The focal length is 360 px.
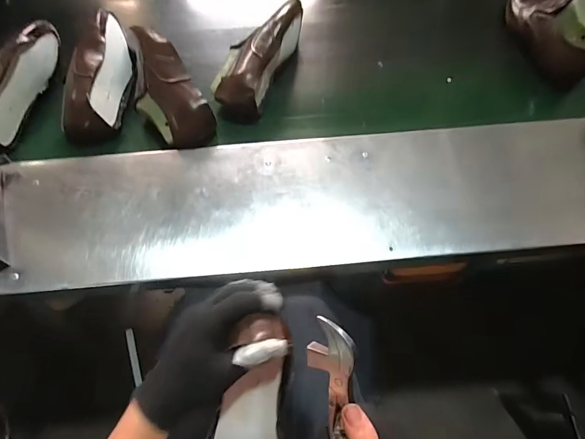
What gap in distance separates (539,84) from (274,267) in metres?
0.687

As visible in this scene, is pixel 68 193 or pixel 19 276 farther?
pixel 68 193

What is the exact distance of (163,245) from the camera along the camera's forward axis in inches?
19.77

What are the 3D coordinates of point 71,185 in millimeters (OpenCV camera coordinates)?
(-345, -52, 533)

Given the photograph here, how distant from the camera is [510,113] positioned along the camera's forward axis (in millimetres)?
898

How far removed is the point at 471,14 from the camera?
1372mm

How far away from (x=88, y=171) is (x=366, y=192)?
44.1 cm

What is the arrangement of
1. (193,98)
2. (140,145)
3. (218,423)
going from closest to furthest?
(218,423) < (193,98) < (140,145)

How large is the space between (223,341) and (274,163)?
1.082ft

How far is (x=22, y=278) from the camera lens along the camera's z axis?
1.527 ft

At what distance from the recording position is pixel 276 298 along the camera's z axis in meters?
0.352

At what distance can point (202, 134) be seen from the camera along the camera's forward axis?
2.022 ft

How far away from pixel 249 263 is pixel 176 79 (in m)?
0.327

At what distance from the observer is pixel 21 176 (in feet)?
1.772

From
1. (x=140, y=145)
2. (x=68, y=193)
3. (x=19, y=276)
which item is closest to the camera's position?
(x=19, y=276)

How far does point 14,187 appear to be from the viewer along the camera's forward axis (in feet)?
1.725

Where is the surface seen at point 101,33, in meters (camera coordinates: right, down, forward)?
(-0.344, -0.331, 0.632)

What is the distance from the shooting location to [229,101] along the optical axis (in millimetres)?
630

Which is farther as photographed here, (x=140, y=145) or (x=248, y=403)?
(x=140, y=145)

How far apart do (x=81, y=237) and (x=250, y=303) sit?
0.309 metres

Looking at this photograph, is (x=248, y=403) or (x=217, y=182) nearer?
(x=248, y=403)

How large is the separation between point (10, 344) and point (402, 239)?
1.225 meters

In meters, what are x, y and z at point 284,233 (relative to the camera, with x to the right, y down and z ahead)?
(-0.015, 0.021, 0.526)
